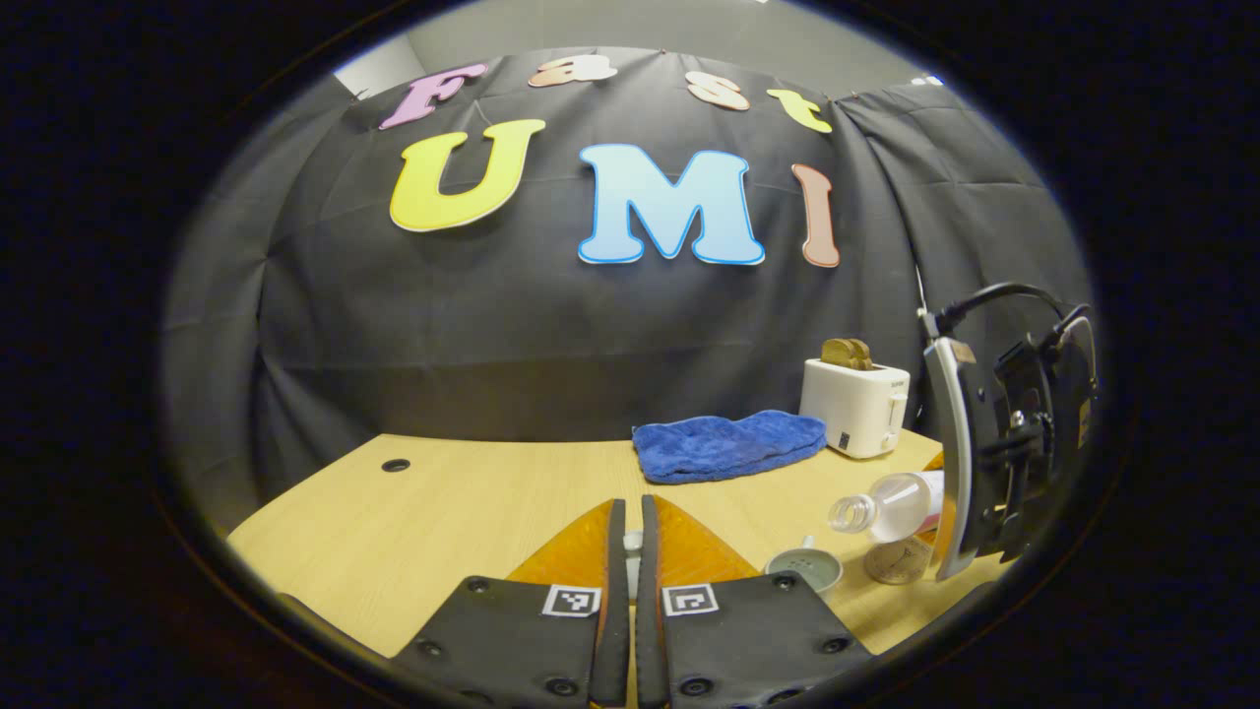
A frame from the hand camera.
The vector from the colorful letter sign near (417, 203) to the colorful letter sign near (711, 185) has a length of 26 in.
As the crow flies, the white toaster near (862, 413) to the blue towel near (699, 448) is 13 in.
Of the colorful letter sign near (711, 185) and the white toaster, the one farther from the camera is the colorful letter sign.
